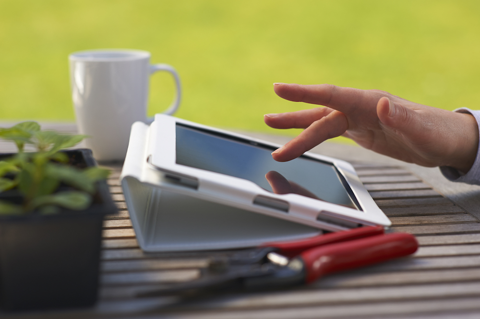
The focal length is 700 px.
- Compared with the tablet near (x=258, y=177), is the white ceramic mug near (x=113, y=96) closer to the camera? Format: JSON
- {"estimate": false}
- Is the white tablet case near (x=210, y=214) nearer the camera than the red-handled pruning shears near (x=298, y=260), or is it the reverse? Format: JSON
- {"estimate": "red-handled pruning shears"}
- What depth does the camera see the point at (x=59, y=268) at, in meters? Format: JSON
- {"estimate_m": 0.410}
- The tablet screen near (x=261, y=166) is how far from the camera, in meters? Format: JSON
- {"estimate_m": 0.565}
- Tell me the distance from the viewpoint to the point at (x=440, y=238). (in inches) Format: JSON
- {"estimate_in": 20.1}
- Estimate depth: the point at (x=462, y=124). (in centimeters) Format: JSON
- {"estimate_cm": 62.1}
